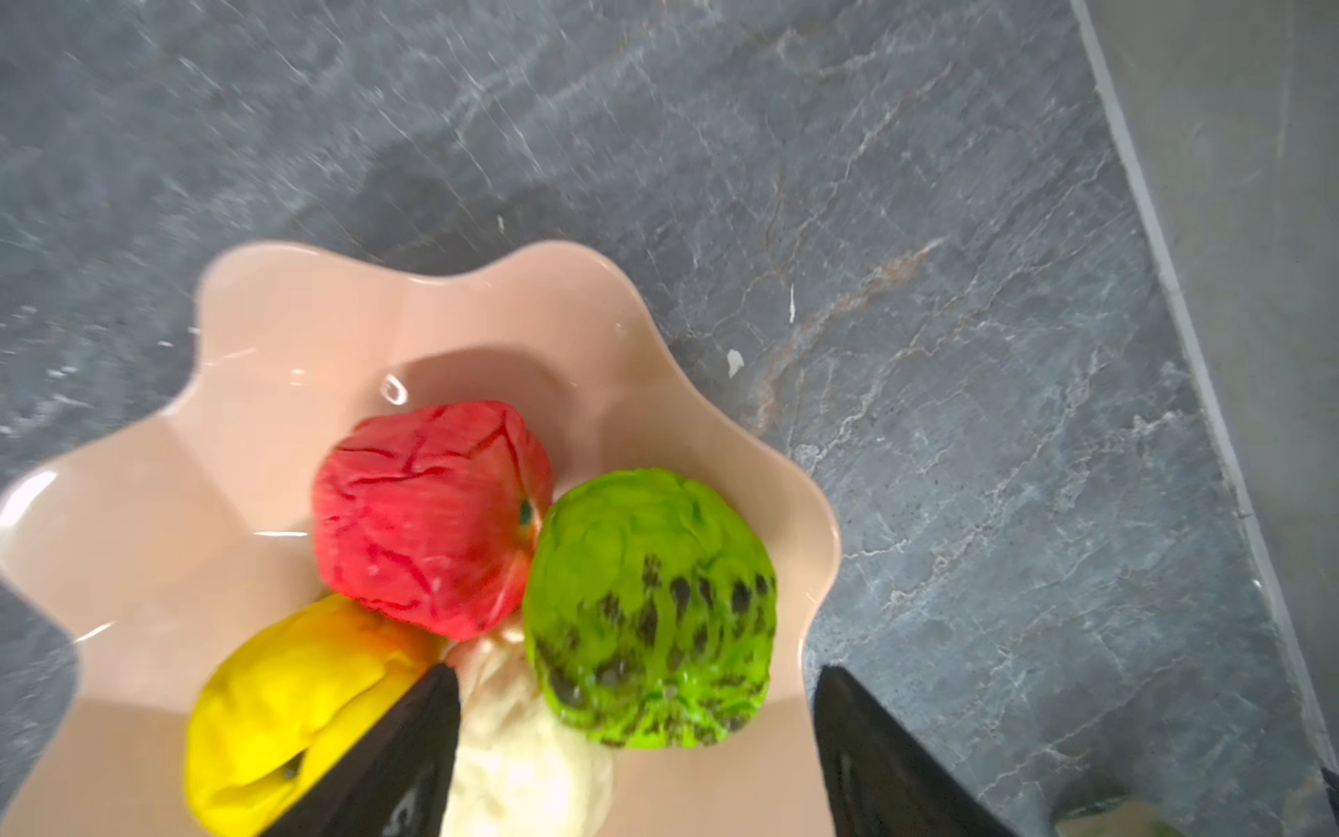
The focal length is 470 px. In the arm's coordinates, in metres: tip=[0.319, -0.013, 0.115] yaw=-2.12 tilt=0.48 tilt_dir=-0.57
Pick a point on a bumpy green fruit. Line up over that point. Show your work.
Bumpy green fruit: pixel (648, 612)
Going straight down, the gripper lands at: (649, 655)
Offset right in the image ≈ -0.001 m
Offset up in the image ≈ 0.009 m
Image right, in the arm's axes = (cos(yaw), sin(yaw)) = (cos(-2.12), sin(-2.12)) = (-0.522, -0.853)
Image up, in the arm's axes = (-sin(yaw), cos(yaw)) = (0.853, -0.522)
Move = offset right × image right + offset up × image up = -0.001 × (-0.522, -0.853) + 0.009 × (0.853, -0.522) = (0.008, -0.004) m
Goal = tip + move = (0.319, -0.013) + (0.008, -0.004) = (0.327, -0.017) m
Length of the move = √(0.008² + (-0.004)²) = 0.009 m
Lined up before moving (within 0.02 m)? 0.009 < 0.02, so yes
